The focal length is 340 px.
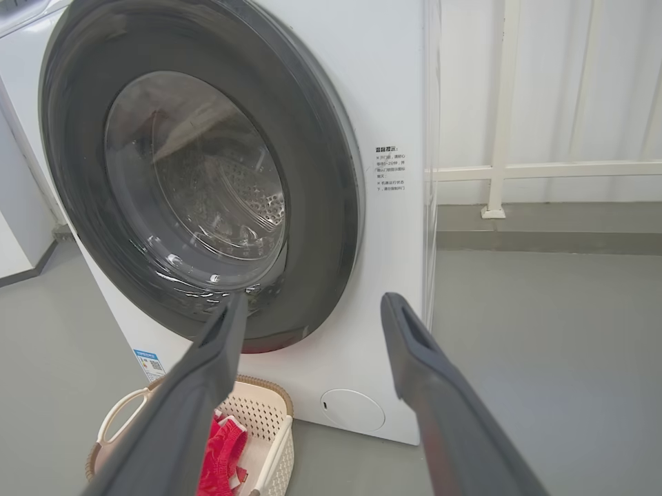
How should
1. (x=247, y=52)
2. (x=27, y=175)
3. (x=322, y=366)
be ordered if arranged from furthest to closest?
(x=27, y=175), (x=322, y=366), (x=247, y=52)

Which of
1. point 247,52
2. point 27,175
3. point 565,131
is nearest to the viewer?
point 247,52

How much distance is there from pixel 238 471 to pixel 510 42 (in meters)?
1.091

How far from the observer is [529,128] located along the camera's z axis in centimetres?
98.5

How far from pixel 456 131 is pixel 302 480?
0.951m

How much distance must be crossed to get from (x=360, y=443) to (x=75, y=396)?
2.088ft

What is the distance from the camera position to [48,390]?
723 millimetres

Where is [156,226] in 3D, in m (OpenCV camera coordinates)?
(-0.272, -0.034, 0.502)

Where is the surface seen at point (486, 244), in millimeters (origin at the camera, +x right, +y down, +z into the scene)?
(447, -10, 1020)

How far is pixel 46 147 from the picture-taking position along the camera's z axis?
1.381 feet

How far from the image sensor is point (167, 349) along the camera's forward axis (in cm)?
59.9

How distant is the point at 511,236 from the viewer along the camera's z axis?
1001mm

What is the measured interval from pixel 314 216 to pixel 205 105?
19.0 centimetres

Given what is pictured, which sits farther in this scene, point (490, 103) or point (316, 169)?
point (490, 103)

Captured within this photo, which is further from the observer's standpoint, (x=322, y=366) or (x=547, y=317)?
(x=547, y=317)

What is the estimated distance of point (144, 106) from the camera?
0.399 meters

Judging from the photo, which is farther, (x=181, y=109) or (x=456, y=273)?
(x=456, y=273)

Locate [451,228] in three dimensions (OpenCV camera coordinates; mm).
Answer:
(355, -59, 1043)

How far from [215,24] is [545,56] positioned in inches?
37.25

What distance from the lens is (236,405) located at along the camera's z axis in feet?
1.837

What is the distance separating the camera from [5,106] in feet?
4.400

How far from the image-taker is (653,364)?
0.645 m

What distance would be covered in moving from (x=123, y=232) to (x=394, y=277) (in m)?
0.396
